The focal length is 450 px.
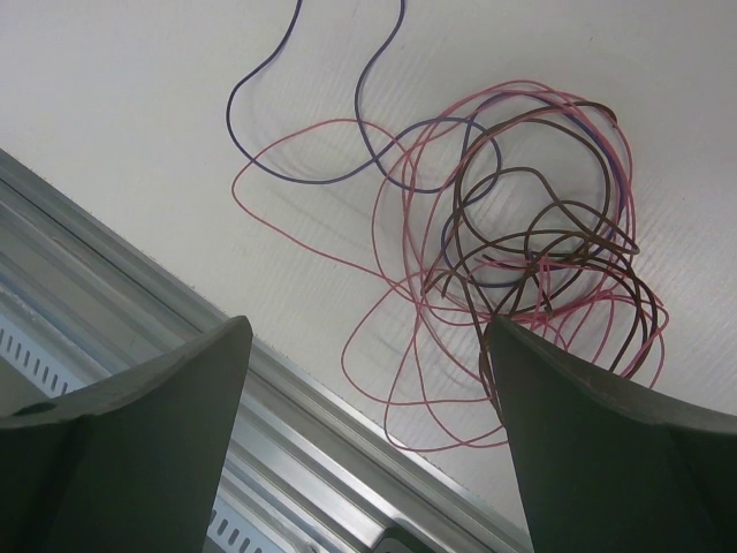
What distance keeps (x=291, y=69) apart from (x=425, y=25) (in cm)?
7.9

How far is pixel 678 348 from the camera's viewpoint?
21.3 cm

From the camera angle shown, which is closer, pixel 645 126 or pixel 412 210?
pixel 645 126

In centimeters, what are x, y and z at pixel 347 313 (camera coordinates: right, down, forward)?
(-1.4, 1.9, 27.0)

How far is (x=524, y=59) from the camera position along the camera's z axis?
0.21 meters

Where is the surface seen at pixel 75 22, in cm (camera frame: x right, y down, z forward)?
(-20.0, -17.7, 30.3)

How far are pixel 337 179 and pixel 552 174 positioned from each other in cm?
11.3

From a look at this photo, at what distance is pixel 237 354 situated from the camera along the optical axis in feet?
0.46

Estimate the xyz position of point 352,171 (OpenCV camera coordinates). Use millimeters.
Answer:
(-10, -63, 253)

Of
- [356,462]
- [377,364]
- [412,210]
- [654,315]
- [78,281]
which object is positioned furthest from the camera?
[78,281]

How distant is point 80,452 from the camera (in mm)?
65

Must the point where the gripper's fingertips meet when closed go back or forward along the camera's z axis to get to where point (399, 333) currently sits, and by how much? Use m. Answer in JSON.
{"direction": "forward", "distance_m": 0.112}

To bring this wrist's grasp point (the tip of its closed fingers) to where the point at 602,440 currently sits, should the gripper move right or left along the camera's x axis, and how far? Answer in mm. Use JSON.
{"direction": "right", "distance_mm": 42}

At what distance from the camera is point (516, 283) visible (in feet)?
0.76

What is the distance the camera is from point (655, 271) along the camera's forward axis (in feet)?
0.69

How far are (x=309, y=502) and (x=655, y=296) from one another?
24.5cm

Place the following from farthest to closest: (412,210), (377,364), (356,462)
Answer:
(356,462) > (377,364) > (412,210)

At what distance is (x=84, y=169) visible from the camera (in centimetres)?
32.2

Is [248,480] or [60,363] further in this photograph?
[60,363]

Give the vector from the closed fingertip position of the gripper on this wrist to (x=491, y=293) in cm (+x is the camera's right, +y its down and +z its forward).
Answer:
(6.5, -1.2, 8.8)

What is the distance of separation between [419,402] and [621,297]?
0.396 feet

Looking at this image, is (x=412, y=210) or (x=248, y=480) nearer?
(x=412, y=210)

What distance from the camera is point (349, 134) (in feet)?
0.82

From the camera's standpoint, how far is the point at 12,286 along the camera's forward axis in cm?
36.9

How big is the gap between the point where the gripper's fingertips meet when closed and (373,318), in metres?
0.12

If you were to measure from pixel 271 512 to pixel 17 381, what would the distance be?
0.861 feet

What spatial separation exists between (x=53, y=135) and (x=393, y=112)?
261mm
